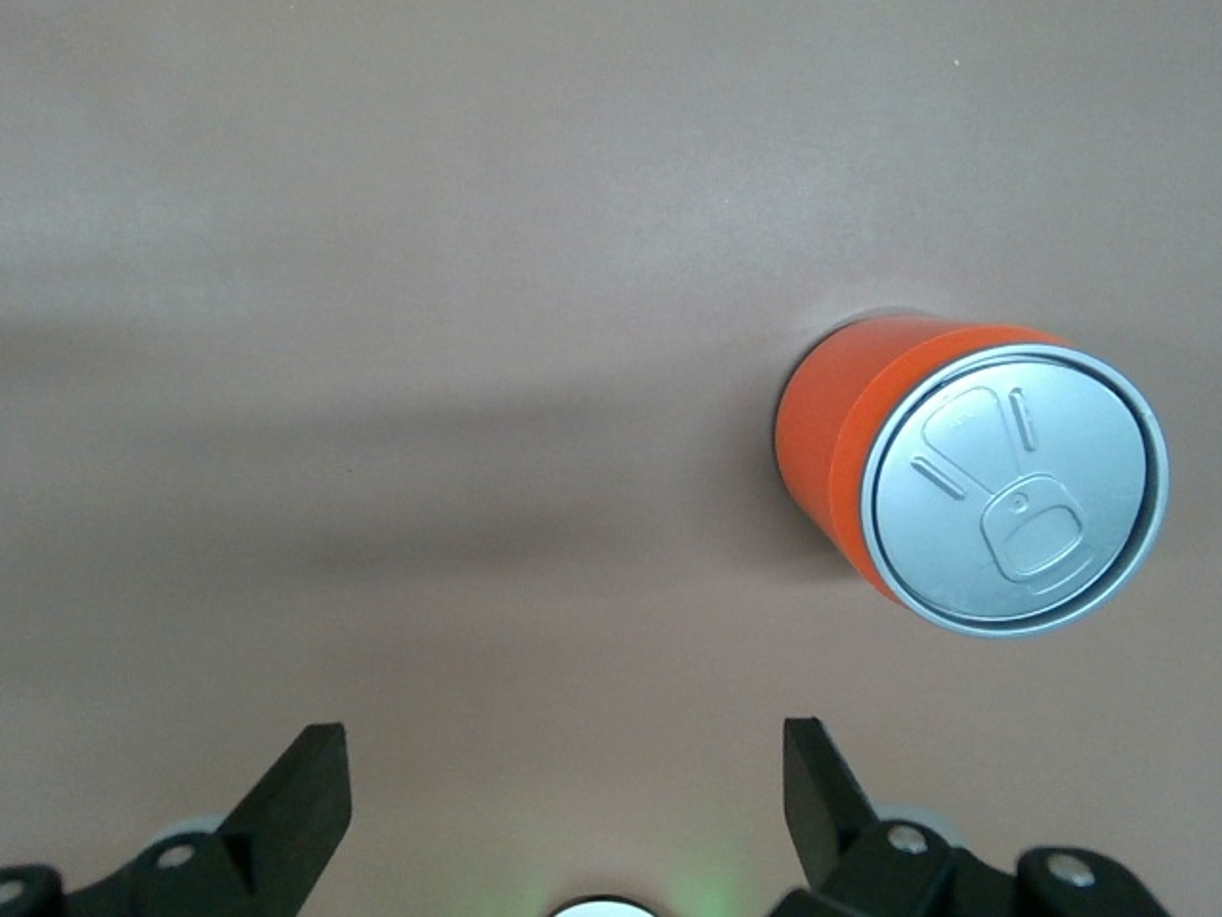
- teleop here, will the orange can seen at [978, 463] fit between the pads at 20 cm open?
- Yes
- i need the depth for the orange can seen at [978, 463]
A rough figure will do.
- 39 cm
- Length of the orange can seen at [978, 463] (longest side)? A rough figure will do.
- 25 cm
